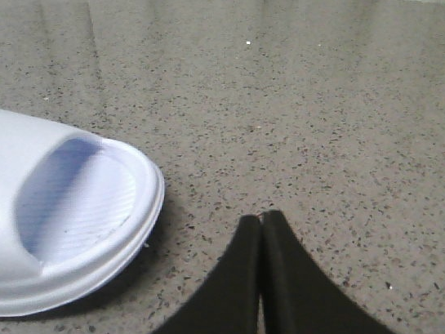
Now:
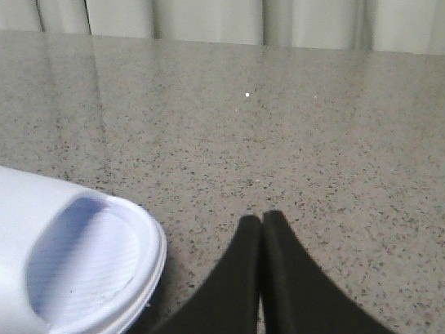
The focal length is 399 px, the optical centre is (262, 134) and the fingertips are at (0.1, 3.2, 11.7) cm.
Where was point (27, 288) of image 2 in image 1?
[18, 227]
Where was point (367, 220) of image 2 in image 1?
[373, 166]
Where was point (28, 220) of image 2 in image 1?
[17, 159]
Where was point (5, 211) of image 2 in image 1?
out of view
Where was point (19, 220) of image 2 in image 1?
[7, 159]
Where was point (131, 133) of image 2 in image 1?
[127, 80]
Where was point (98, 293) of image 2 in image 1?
[93, 232]
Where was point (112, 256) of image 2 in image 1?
[108, 197]
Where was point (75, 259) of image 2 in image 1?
[69, 200]
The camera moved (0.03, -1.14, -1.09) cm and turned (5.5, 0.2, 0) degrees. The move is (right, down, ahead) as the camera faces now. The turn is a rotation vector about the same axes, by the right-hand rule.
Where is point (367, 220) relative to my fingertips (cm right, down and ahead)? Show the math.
Match in image 1: (373, 166)
Lens distortion: small
Without the rotation = (373, 166) rotated by (-5.5, -0.2, 0) degrees = (373, 205)
Disparity in y = 205 - 220 = -15 px
Pixels from centre = 205 - 134 = 71 px
Depth = (focal length × move down - pixels from centre × move ahead) / disparity = (399 × (-1.14) - 71 × (-1.09)) / (-15) = (-454.86 - (-77.39)) / (-15) = -377.47 / (-15) = 25.2 cm
Right of the camera = (x - centre x) × depth / focal length = (367 - 262) × 25.2 / 399 = 6.6 cm
Down from the camera = (y - centre y) × depth / focal length = (220 - 134) × 25.2 / 399 = 5.4 cm
From the fingertips = (right, down, depth) - fingertips = (6.6, 5.4, 25.2) - (0.1, 3.2, 11.7) = (6.5, 2.2, 13.5) cm
Between the fingers? no
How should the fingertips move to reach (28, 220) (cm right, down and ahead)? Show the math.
Match in image 1: (17, 159)
Lens distortion: small
Without the rotation = (17, 159) rotated by (-5.5, -0.2, 0) degrees = (12, 198)
Disparity in y = 198 - 220 = -22 px
Pixels from centre = 198 - 134 = 64 px
Depth = (focal length × move down - pixels from centre × move ahead) / disparity = (399 × (-1.14) - 64 × (-1.09)) / (-22) = (-454.86 - (-69.76)) / (-22) = -385.1 / (-22) = 17.5 cm
Right of the camera ≈ -10.1 cm
Down from the camera ≈ 3.7 cm
From the fingertips = (right, down, depth) - fingertips = (-10.1, 3.7, 17.5) - (0.1, 3.2, 11.7) = (-10.2, 0.5, 5.8) cm
Between the fingers? no
